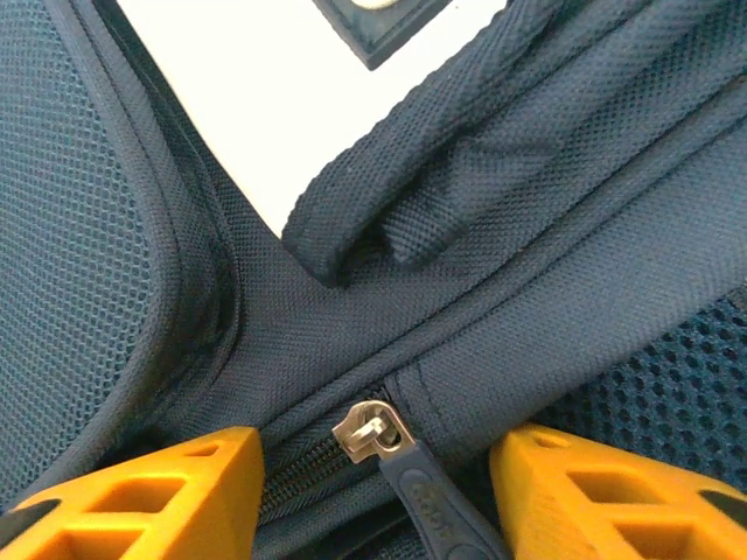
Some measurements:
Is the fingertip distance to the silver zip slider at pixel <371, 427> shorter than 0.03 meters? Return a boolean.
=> true
